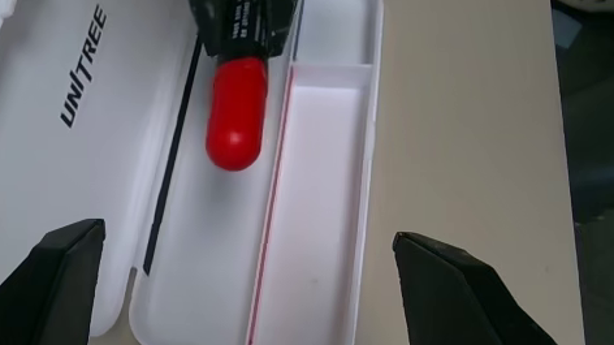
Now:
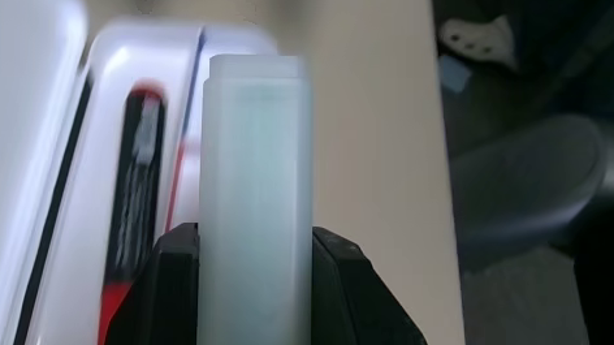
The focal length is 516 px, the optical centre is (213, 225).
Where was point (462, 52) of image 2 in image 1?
[571, 4]
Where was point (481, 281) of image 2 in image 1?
[589, 248]
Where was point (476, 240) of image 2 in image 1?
[583, 179]
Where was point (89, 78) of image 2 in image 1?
hidden
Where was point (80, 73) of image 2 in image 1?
hidden
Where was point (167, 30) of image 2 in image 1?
out of view
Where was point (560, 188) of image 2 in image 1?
out of view
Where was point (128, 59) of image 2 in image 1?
out of view
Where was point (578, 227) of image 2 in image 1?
out of view
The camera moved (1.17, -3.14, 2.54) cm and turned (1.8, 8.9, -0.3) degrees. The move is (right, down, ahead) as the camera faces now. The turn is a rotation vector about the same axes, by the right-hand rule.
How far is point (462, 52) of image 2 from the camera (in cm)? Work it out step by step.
Same point in image 1: (571, 4)
Lens distortion: small
Without the rotation = (571, 4) rotated by (-1.8, -8.9, 0.3) degrees = (461, 43)
Disparity in y = 43 − 52 = -9 px, too small to triangulate
Estimated depth ≈ 118.1 cm
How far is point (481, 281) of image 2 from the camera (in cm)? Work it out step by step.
Same point in image 1: (589, 248)
Lens distortion: small
Without the rotation = (589, 248) rotated by (-1.8, -8.9, 0.3) degrees = (478, 263)
Disparity in y = 263 − 281 = -18 px
Pixels from centre = 263 − 225 = 38 px
Depth = (focal length × move down − pixels from centre × move ahead) / disparity = (516 × (-3.14) − 38 × 2.54) / (-18) = (-1620.24 − 96.52) / (-18) = -1716.76 / (-18) = 95.4 cm
